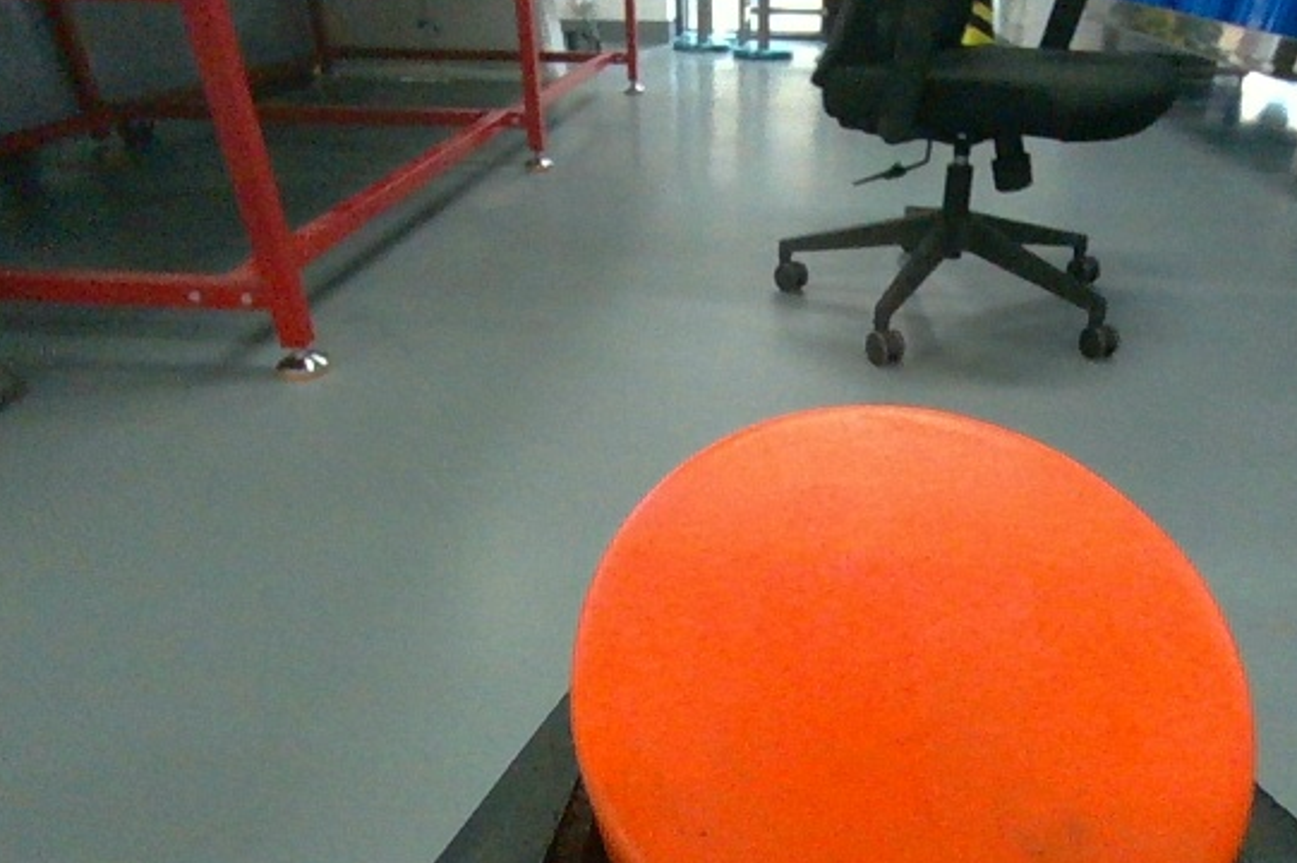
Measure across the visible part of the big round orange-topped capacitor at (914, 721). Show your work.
Actual size ~ 4.5 cm
Edge pixels: (574, 721), (1255, 721)
Size in pixels = 1255 - 574 = 681 px
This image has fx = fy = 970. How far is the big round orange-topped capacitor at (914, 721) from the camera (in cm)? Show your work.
Distance from the camera = focal length * actual size / size in pixels = 970 * 4.5 / 681 = 6.4 cm
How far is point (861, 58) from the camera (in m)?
1.547
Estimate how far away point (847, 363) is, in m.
1.567
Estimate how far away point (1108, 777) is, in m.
0.061
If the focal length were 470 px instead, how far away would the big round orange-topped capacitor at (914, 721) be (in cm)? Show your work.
Distance from the camera = focal length * actual size / size in pixels = 470 * 4.5 / 681 = 3.1 cm
